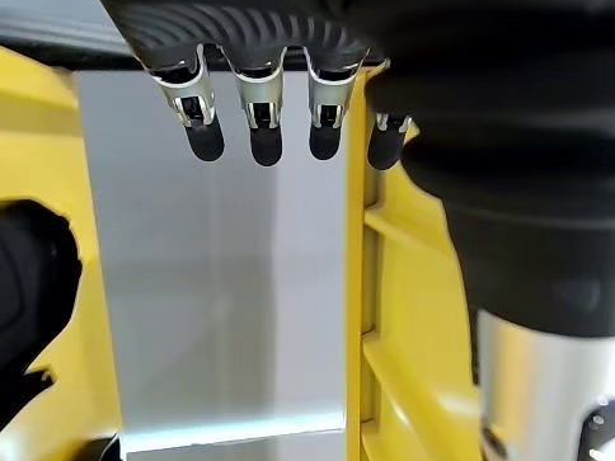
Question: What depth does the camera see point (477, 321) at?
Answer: 2.8 inches.

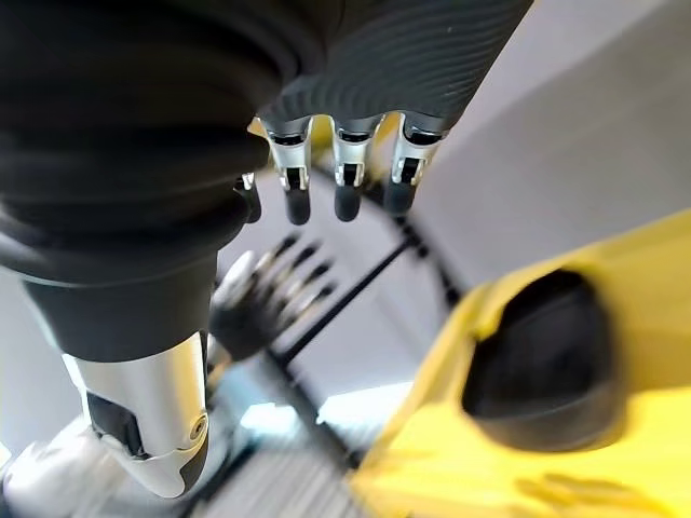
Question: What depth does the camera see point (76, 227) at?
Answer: 2.2 inches.

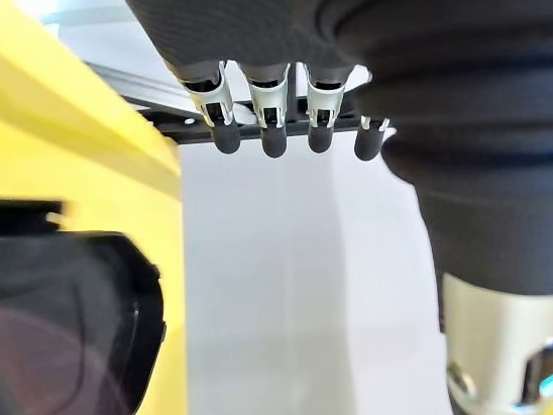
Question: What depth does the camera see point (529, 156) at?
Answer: 2.0 inches.

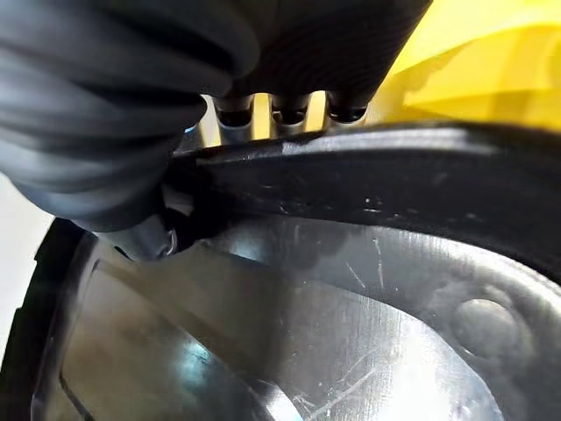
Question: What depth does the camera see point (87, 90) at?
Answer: 1.8 inches.

